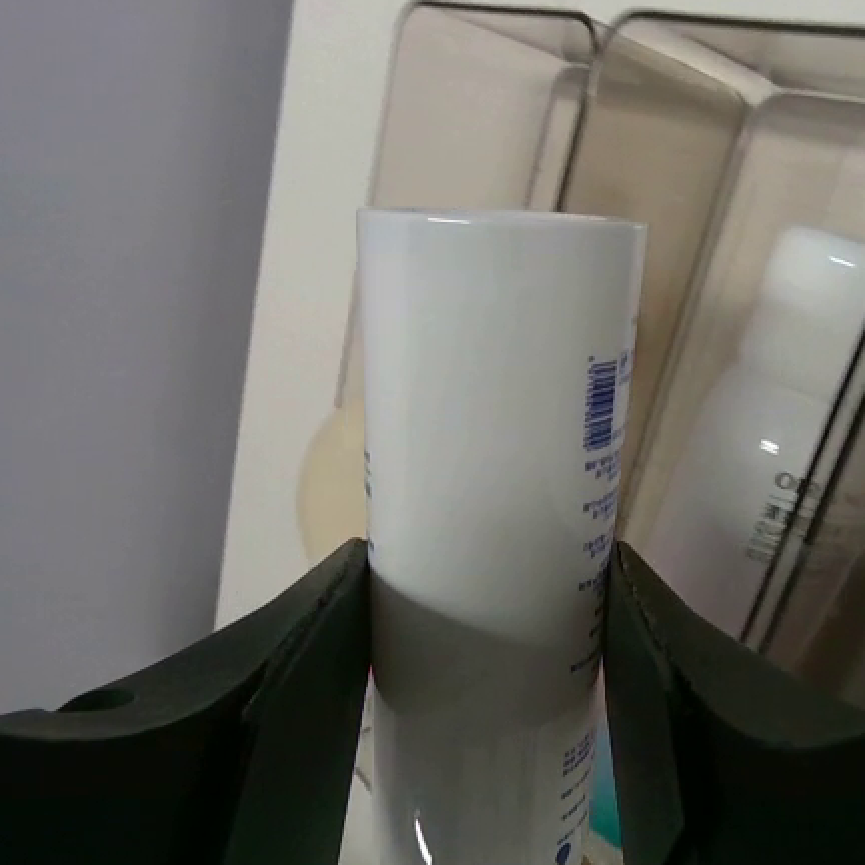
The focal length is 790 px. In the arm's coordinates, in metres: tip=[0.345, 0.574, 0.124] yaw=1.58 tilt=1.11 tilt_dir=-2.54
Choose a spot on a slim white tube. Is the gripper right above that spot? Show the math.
Slim white tube: at (495, 443)
Where the gripper would land: (658, 539)
Error right in the picture ≈ 0.033 m (measured in the arm's xy plane; from this camera angle, the point appears left of the landing spot)
Error up in the picture ≈ 0.024 m
Picture right, in the arm's axes = (cos(yaw), sin(yaw)) = (cos(1.58), sin(1.58)) = (-0.009, 1.000)
Picture up, in the arm's axes = (-sin(yaw), cos(yaw)) = (-1.000, -0.009)
Move = error right * picture right + error up * picture up = 0.033 * (-0.009, 1.000) + 0.024 * (-1.000, -0.009) = (-0.024, 0.033) m
New position = tip + move = (0.345, 0.574) + (-0.024, 0.033) = (0.321, 0.607) m
Distance to move = sqrt((-0.024)^2 + 0.033^2) = 0.041 m
Lined up (within 0.02 m)? 0.041 >= 0.02, so no
